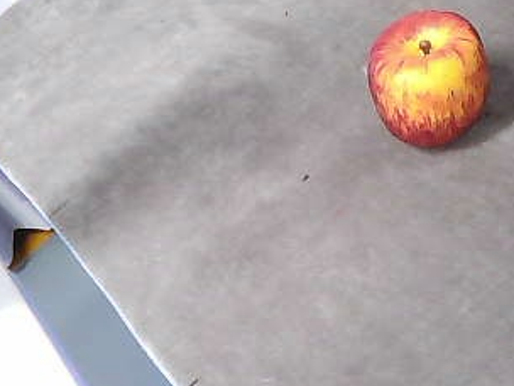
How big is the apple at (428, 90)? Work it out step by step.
Real size ~ 7.9 cm
Endpoints: (428, 11), (428, 148)
Size in pixels = 148 - 11 = 137 px
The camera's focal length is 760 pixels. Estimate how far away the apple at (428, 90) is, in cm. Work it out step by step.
Depth = focal length * real size / size in pixels = 760 * 7.9 / 137 = 43.8 cm
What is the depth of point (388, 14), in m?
0.561
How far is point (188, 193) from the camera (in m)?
0.546
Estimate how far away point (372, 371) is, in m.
0.410
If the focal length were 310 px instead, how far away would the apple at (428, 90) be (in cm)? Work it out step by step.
Depth = focal length * real size / size in pixels = 310 * 7.9 / 137 = 17.9 cm
